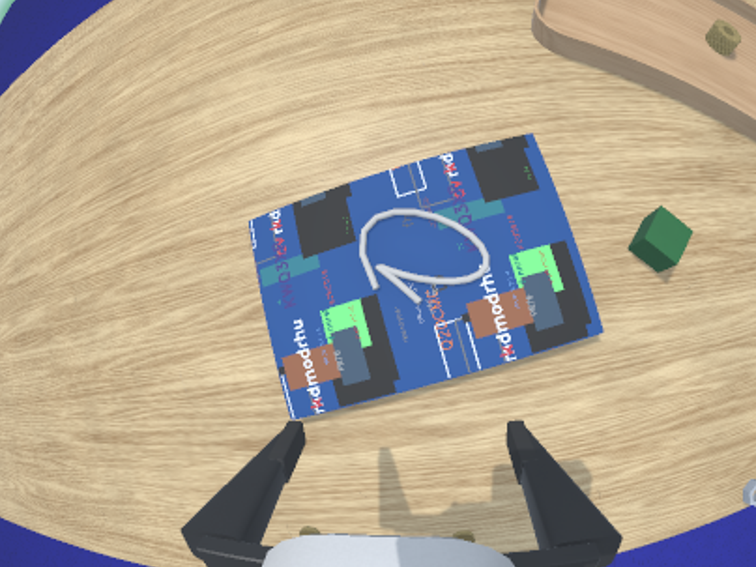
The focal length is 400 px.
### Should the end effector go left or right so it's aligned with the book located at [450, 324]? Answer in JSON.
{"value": "right"}

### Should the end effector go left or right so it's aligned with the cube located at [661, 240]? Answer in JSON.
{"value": "right"}

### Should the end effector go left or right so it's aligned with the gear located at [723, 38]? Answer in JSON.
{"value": "right"}

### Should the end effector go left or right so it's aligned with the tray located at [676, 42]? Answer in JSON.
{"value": "right"}

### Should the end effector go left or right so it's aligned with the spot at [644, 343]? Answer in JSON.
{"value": "right"}

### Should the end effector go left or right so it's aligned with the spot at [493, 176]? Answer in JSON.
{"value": "right"}

